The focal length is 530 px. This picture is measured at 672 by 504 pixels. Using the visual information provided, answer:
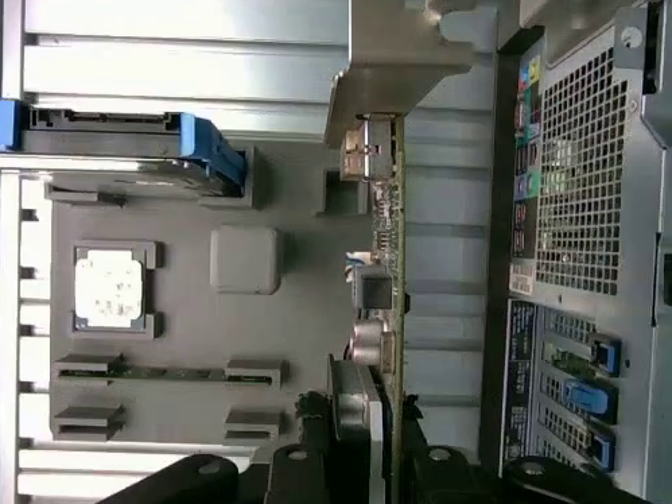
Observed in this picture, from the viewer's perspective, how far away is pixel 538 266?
310 millimetres

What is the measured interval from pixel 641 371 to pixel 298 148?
239mm

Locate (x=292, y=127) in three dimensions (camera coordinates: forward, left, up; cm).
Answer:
(36.3, 2.9, 8.5)

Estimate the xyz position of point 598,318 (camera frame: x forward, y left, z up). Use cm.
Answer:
(23.9, -11.9, -3.0)

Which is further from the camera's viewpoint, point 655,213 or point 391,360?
point 655,213

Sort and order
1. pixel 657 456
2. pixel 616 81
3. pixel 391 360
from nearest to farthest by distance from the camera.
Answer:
pixel 391 360, pixel 657 456, pixel 616 81

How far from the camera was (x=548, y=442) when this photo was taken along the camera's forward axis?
323 mm

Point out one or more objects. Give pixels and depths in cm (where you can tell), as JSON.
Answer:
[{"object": "pocket", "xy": [109, 290], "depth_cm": 34.0}, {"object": "gpu", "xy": [387, 267]}, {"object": "fixture plate", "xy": [296, 325], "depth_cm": 36.1}]

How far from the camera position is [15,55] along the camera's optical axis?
35.7cm

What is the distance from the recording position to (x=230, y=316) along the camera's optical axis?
35.9cm

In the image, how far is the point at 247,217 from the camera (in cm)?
35.7

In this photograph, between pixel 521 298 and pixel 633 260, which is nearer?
pixel 633 260

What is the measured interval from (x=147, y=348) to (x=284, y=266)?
0.109 meters

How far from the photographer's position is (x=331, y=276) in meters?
0.361

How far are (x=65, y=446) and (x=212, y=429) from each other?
0.107m

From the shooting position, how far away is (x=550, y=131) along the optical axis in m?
0.300

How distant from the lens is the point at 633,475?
20.9 centimetres

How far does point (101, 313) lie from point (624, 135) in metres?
0.311
